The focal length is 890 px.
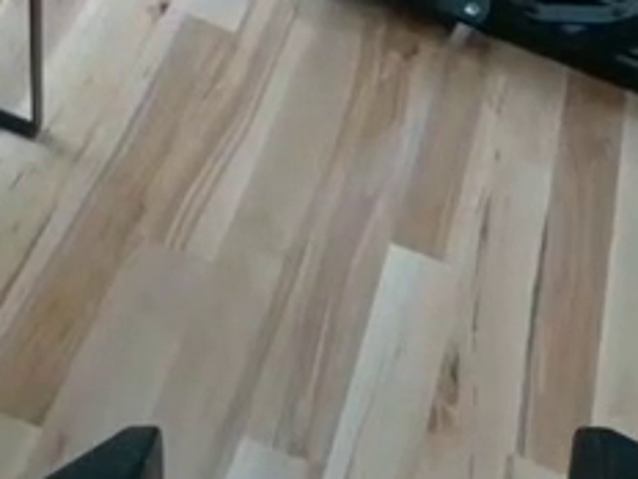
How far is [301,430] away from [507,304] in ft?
0.494

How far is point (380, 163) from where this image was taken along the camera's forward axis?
0.548 m

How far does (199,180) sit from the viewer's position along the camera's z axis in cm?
50.6

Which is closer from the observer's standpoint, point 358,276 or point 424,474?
point 424,474

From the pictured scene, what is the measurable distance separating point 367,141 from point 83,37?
7.17 inches

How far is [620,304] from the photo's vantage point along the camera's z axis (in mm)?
534

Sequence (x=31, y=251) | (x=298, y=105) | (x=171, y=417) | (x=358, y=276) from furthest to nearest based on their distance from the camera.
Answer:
(x=298, y=105), (x=358, y=276), (x=31, y=251), (x=171, y=417)

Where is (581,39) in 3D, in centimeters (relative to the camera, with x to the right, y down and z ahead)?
(18.0, -13.6, 62.9)

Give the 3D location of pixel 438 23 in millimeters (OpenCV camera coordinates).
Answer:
(82, -148, 634)

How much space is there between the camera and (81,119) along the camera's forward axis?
1.671ft

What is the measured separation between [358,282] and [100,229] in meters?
0.143

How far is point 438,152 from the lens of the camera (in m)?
0.565

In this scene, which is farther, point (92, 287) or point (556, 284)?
point (556, 284)

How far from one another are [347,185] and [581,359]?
0.167 metres

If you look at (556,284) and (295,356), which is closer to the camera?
(295,356)

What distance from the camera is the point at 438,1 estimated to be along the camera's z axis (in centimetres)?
61.4

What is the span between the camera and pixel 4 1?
542 mm

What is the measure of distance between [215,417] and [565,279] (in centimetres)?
23.1

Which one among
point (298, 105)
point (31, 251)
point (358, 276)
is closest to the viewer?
point (31, 251)

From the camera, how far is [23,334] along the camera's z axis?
1.403 feet

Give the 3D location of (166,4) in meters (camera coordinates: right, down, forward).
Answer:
(-0.097, -0.148, 0.578)

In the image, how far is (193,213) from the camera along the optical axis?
49.2 cm

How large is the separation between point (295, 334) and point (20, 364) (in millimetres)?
139
